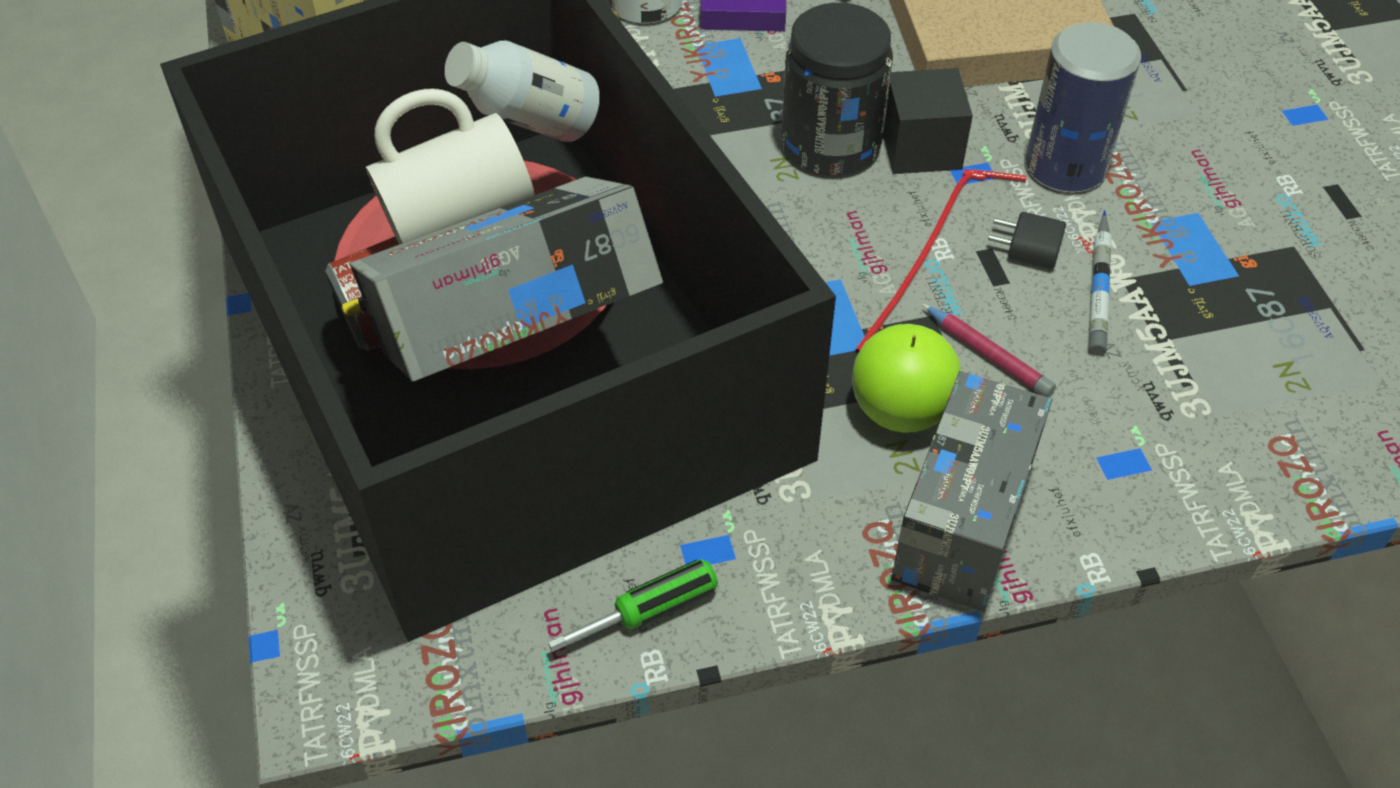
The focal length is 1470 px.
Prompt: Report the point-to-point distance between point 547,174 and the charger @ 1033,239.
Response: 0.379 metres

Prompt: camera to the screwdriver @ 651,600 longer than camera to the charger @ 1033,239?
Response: No

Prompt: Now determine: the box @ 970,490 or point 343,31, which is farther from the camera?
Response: Point 343,31

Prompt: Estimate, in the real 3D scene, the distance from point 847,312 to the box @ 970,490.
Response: 0.232 metres

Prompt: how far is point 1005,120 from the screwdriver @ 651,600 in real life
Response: 0.551 metres

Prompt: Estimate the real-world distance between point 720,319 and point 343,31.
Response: 0.338 metres

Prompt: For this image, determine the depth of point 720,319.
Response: 1.052 metres

